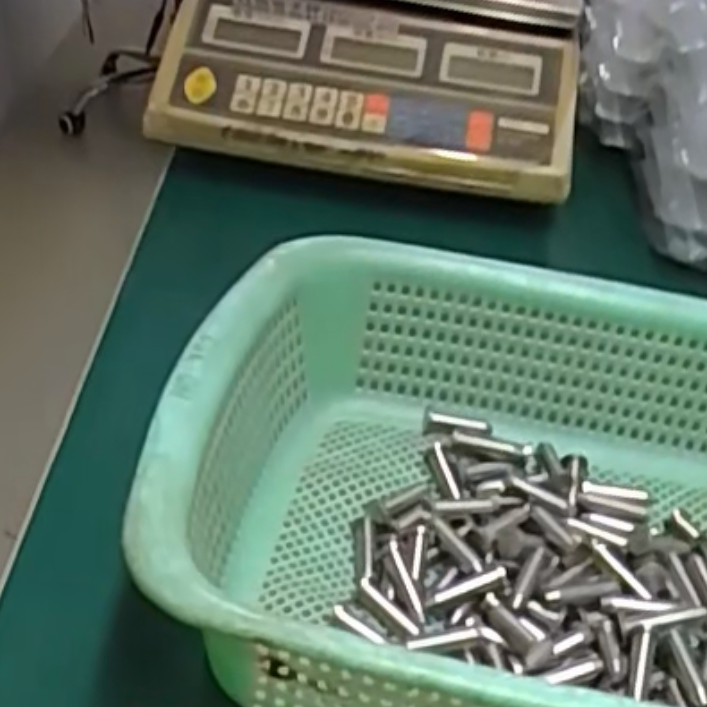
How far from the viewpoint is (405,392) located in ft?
1.441

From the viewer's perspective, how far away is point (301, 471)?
40.0 cm

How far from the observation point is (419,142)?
602mm

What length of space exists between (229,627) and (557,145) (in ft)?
1.395

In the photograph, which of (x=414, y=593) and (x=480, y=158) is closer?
(x=414, y=593)

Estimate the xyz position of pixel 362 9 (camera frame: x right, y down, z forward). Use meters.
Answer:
(0.006, -0.200, 0.604)

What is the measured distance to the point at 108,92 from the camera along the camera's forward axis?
199.0 cm

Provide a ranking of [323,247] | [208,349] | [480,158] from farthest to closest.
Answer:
[480,158] → [323,247] → [208,349]

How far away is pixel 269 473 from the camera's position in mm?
391

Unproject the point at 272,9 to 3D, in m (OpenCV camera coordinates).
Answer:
(-0.046, -0.197, 0.599)

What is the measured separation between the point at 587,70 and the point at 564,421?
1.285 ft

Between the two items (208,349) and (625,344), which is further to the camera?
(625,344)

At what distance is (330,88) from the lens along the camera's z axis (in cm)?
58.9

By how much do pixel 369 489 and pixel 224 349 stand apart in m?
0.095

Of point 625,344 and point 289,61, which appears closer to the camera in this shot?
point 625,344

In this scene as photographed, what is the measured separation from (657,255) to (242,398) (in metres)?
0.342

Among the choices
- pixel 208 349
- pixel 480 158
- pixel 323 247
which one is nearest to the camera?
pixel 208 349

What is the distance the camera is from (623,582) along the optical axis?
0.360m

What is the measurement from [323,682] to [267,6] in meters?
0.436

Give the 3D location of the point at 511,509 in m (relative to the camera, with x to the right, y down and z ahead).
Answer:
(0.061, 0.061, 0.389)

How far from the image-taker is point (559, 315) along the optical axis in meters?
0.413

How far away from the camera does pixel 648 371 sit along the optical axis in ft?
1.374

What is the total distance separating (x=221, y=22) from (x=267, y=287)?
280 mm
